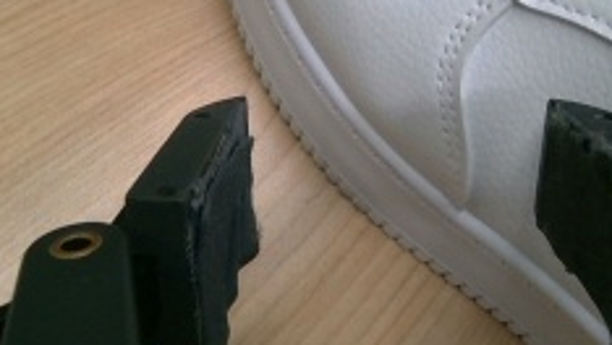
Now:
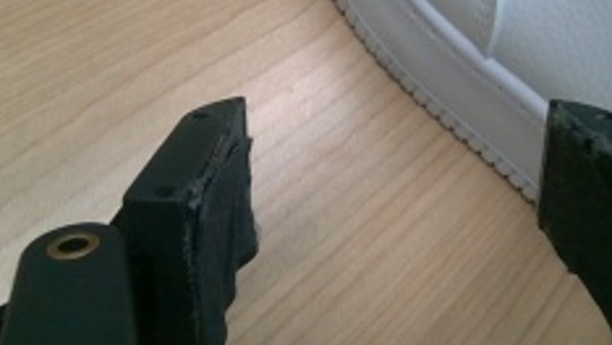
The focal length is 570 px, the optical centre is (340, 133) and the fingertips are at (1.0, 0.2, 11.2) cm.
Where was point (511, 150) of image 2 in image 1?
[492, 291]
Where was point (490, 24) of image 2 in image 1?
[461, 181]
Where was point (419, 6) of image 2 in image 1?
[382, 152]
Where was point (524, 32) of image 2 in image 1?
[500, 191]
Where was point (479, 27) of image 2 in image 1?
[450, 182]
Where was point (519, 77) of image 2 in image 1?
[496, 231]
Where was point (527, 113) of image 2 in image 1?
[510, 269]
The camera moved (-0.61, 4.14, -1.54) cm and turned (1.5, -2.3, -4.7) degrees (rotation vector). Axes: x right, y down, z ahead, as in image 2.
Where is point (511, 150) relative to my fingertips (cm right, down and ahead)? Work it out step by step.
Match in image 1: (492, 291)
Lens distortion: small
Corrected for the turn = (492, 291) rotated by (-1.5, 2.3, 4.7) degrees = (504, 322)
Parallax in y = 322 - 150 = 172 px
Pixels from centre = 322 - 133 = 189 px
Depth = (focal length · move down - pixels from centre · move ahead) / parallax = (570 · 4.14 - 189 · (-1.54)) / 172 = (2359.8 - (-291.06)) / 172 = 2650.86 / 172 = 15.4 cm
Right of the camera = (x - centre x) · depth / focal length = (511 - 340) · 15.4 / 570 = 4.6 cm
Down from the camera = (y - centre y) · depth / focal length = (150 - 133) · 15.4 / 570 = 0.5 cm
From the fingertips = (right, down, depth) - fingertips = (4.6, 0.5, 15.4) - (1.0, 0.2, 11.2) = (3.6, 0.3, 4.2) cm
Between the fingers? no
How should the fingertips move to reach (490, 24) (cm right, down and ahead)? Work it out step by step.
Match in image 1: (461, 181)
Lens distortion: small
Corrected for the turn = (461, 181) rotated by (-1.5, 2.3, 4.7) degrees = (480, 207)
Parallax in y = 207 - 24 = 183 px
Pixels from centre = 207 - 133 = 74 px
Depth = (focal length · move down - pixels from centre · move ahead) / parallax = (570 · 4.14 - 74 · (-1.54)) / 183 = (2359.8 - (-113.96)) / 183 = 2473.76 / 183 = 13.5 cm
Right of the camera = (x - centre x) · depth / focal length = (490 - 340) · 13.5 / 570 = 3.6 cm
Down from the camera = (y - centre y) · depth / focal length = (24 - 133) · 13.5 / 570 = -2.6 cm
From the fingertips = (right, down, depth) - fingertips = (3.6, -2.6, 13.5) - (1.0, 0.2, 11.2) = (2.6, -2.8, 2.3) cm
Between the fingers? no
